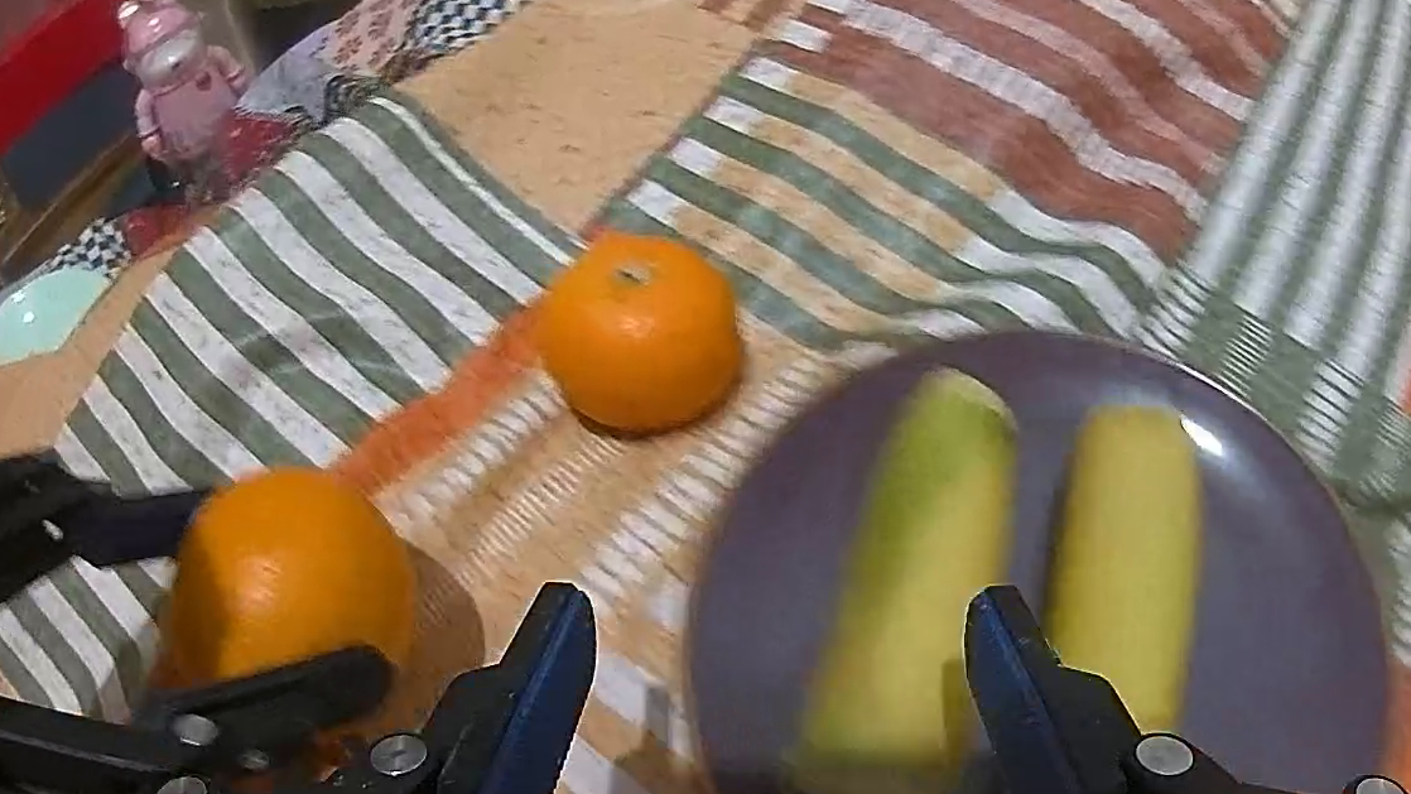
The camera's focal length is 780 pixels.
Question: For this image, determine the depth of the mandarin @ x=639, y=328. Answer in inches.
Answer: 8.9 inches

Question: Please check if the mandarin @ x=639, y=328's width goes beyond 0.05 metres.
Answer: yes

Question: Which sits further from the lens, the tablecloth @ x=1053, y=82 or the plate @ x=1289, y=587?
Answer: the tablecloth

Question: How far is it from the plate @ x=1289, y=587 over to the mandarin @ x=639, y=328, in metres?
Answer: 0.203 metres

